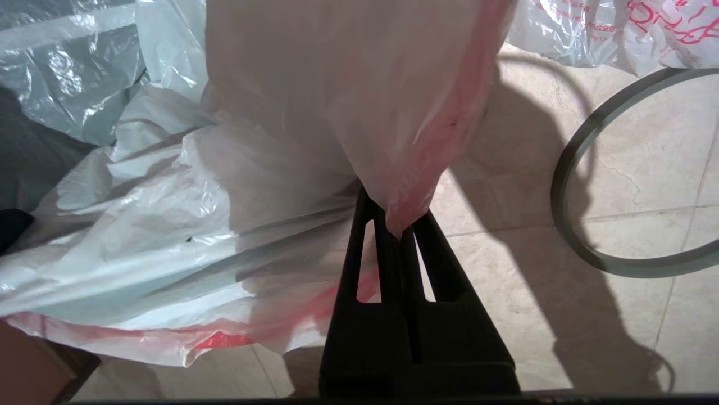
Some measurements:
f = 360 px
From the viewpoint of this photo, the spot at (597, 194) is 40.3 centimetres away.
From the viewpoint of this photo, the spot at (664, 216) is 41.0 centimetres away.
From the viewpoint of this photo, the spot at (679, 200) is 39.9 centimetres away.
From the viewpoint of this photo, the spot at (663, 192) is 39.5 centimetres away.
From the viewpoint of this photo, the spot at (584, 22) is 27.5 centimetres away.
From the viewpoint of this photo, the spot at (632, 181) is 39.2 centimetres away.
